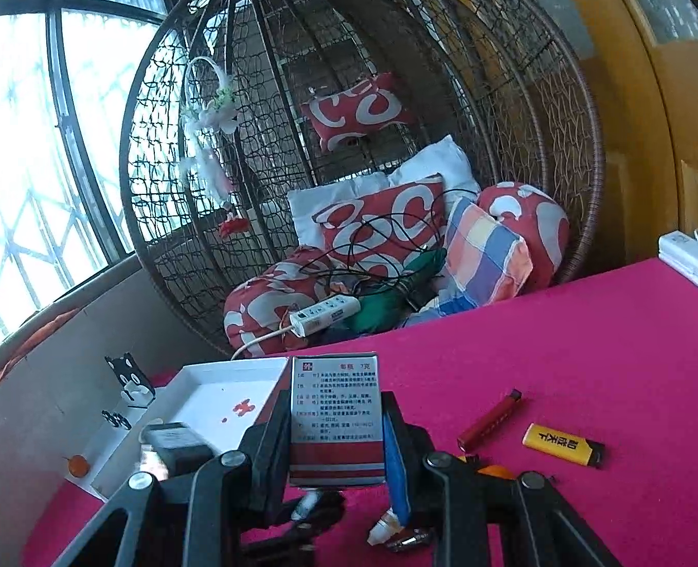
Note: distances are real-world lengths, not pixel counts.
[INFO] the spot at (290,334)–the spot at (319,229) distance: 430 mm
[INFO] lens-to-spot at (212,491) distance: 56 mm
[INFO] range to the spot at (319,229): 919 mm
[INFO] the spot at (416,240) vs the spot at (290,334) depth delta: 244 mm
